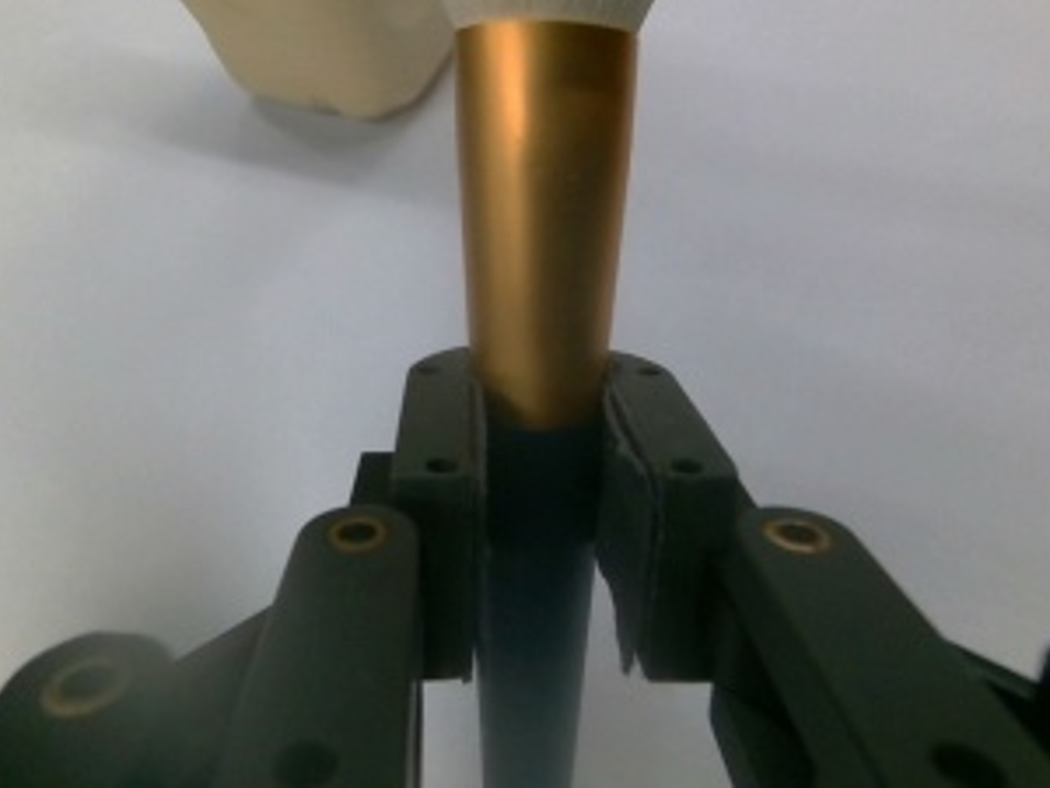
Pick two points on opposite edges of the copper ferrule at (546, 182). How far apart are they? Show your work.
Real size ≈ 4.4 cm
Edge pixels: (546, 22), (546, 429)
Size in pixels = 429 − 22 = 407 px
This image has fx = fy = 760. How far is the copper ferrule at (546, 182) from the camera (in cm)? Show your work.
Depth = focal length × real size / size in pixels = 760 × 4.4 / 407 = 8.2 cm
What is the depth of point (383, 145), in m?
0.26
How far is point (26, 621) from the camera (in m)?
0.20
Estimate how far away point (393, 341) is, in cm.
22.0
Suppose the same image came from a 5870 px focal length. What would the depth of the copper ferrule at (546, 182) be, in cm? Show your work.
Depth = focal length × real size / size in pixels = 5870 × 4.4 / 407 = 63.5 cm
